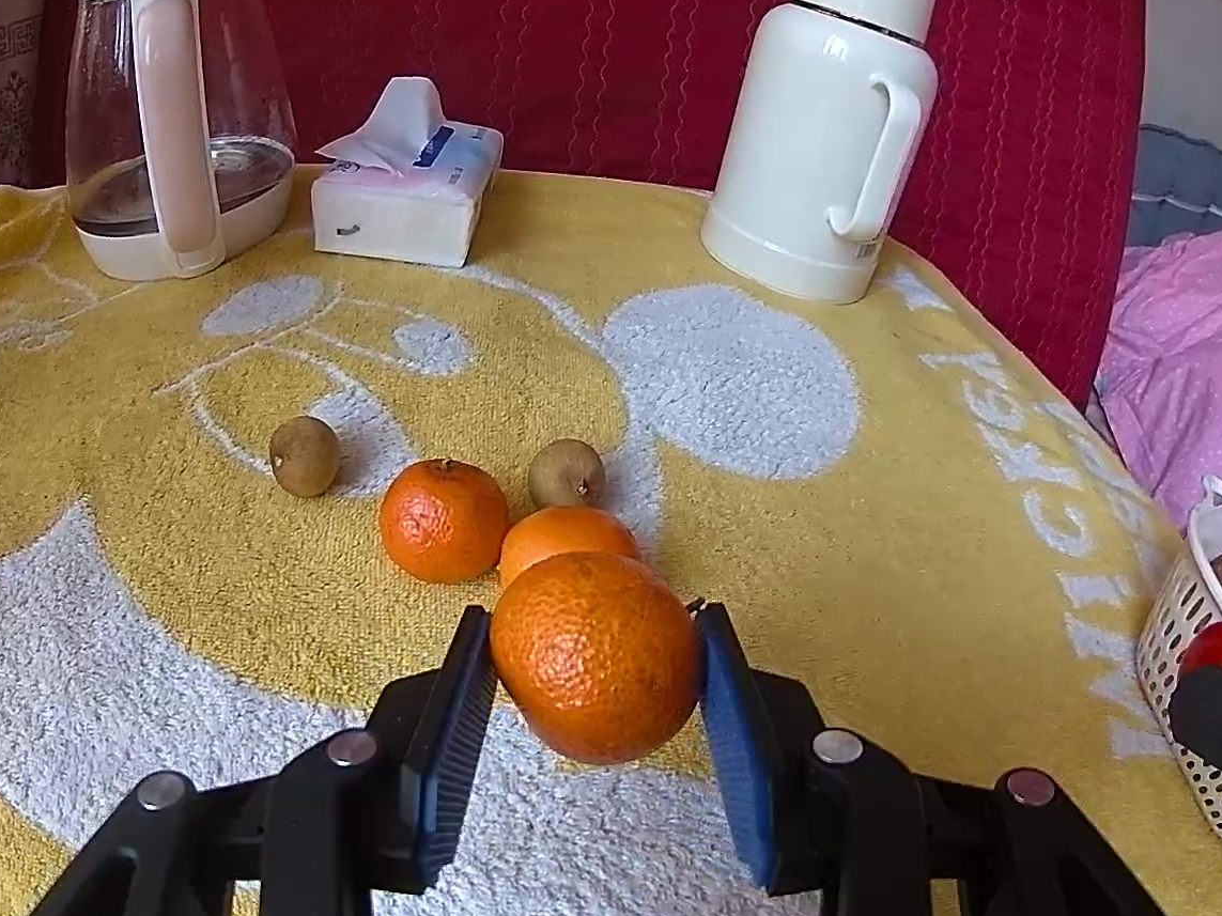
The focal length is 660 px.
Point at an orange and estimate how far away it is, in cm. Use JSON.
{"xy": [594, 667], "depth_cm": 9.6}
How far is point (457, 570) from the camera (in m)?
0.187
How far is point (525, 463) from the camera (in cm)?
24.4
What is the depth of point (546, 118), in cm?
69.7
